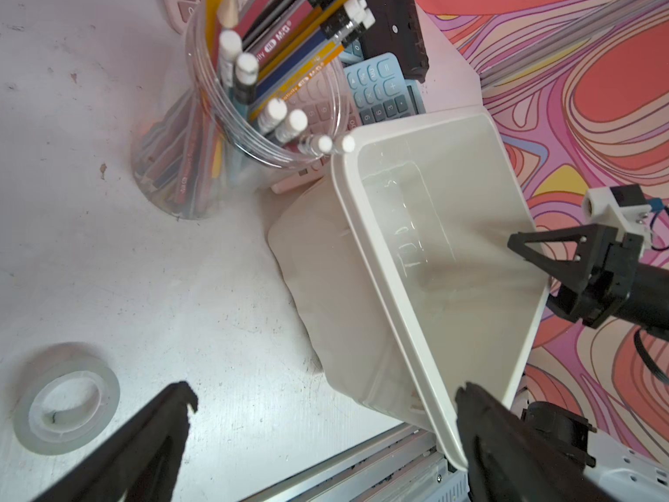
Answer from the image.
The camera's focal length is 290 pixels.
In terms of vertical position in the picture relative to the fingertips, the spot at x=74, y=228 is further up.
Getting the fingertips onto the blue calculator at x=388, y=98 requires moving 8.5 cm to the right, 6.5 cm up and 33.9 cm forward.
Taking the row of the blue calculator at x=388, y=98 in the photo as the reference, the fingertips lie below it.
